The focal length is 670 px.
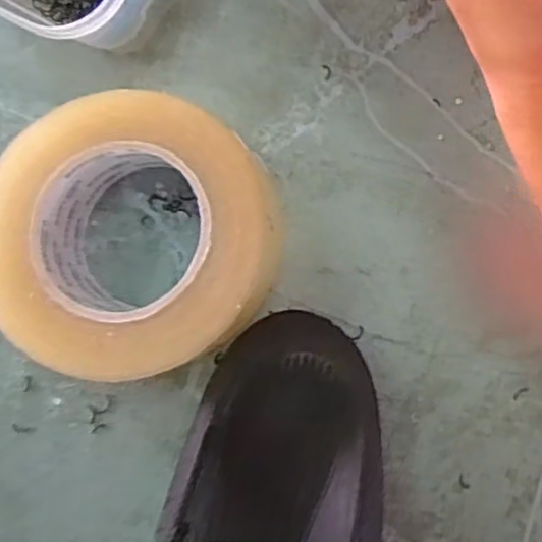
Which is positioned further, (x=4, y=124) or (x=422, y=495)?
(x=4, y=124)

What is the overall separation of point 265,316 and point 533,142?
0.173 m

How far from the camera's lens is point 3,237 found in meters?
0.334

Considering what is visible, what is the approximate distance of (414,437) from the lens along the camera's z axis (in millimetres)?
351

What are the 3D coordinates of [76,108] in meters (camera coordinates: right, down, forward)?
(-0.090, -0.078, 0.330)

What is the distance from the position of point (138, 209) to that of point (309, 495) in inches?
6.62

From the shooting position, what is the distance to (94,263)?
0.380 meters

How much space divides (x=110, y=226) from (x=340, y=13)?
17.0 cm

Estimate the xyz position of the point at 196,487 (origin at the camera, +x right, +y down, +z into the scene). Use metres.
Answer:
(-0.030, 0.094, 0.335)

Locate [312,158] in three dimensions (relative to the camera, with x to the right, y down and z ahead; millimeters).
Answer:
(23, -61, 360)

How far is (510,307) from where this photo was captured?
1.114 feet

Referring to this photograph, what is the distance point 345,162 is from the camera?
0.357 m

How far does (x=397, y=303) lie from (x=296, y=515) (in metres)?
0.108

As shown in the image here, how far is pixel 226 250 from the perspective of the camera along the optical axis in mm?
321

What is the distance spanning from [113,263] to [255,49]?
0.137 m

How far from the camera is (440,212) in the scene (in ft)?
1.138

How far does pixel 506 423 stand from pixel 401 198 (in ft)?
0.412

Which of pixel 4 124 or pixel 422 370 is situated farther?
pixel 4 124

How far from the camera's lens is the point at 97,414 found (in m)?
0.380

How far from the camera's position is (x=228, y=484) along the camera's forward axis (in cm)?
33.3
